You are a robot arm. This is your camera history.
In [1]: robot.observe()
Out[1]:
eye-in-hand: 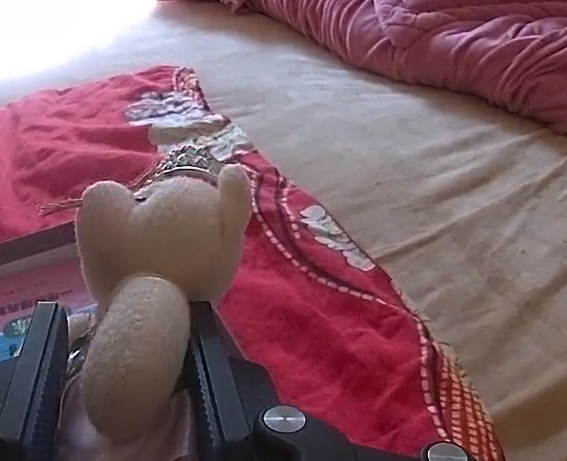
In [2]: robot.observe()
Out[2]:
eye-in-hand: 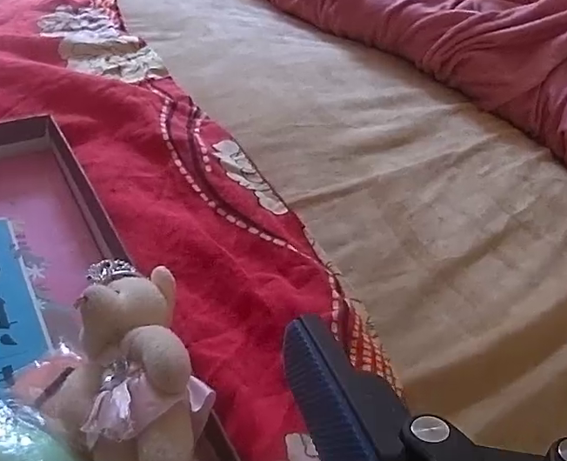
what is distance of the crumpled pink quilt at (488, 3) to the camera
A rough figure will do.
0.60 m
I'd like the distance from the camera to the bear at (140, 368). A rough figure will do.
0.21 m
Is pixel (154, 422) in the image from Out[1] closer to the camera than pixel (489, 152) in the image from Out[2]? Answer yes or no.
yes
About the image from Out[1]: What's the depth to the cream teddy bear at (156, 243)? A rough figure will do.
0.12 m
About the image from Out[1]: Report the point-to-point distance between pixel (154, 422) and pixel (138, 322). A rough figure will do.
0.02 m
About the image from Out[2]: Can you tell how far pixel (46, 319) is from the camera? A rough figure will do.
0.27 m
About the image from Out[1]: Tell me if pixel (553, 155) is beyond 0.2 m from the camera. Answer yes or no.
yes
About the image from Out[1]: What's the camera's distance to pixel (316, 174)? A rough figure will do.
0.50 m
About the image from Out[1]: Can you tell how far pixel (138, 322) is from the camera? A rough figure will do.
0.10 m
